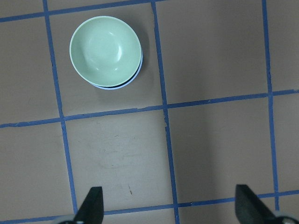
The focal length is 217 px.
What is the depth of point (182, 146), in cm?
50.9
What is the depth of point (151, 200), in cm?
52.1
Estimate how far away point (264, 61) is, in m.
0.489
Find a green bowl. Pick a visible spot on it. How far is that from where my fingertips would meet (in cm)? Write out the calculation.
Where the fingertips would meet: at (167, 190), depth: about 16.0 cm
Green bowl: at (105, 49), depth: about 47.6 cm
Forward = object depth - fingertip depth = 47.6 - 16.0 = 31.6 cm
Right of the fingertips: about -11.2 cm
Down from the fingertips: about -19.8 cm
Distance = sqrt(forward^2 + right^2 + down^2) = sqrt(31.6^2 + (-11.2)^2 + (-19.8)^2) = 38.9 cm
